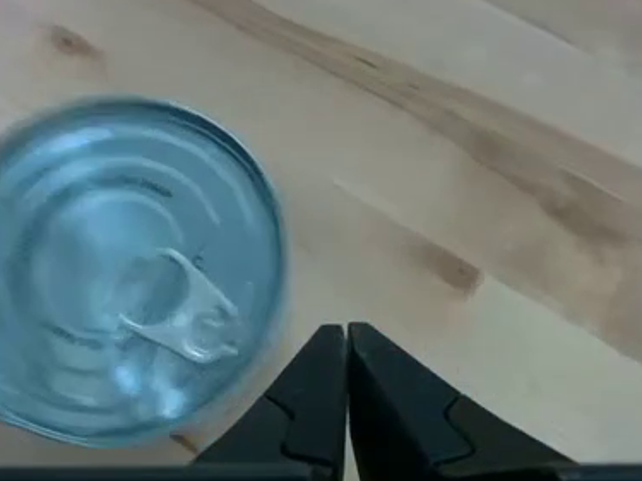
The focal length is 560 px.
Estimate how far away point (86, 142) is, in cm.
13.8
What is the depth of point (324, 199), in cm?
17.2
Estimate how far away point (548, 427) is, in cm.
15.3
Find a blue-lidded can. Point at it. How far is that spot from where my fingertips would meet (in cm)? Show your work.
Where the fingertips would meet: pixel (357, 354), depth ≈ 10.9 cm
Blue-lidded can: pixel (107, 274), depth ≈ 13.7 cm
Forward = object depth − fingertip depth = 13.7 − 10.9 = 2.8 cm
Right of the fingertips ≈ -5.9 cm
Down from the fingertips ≈ -1.5 cm
Total distance = √(forward² + right² + down²) = √(2.8² + (-5.9)² + (-1.5)²) = 6.7 cm
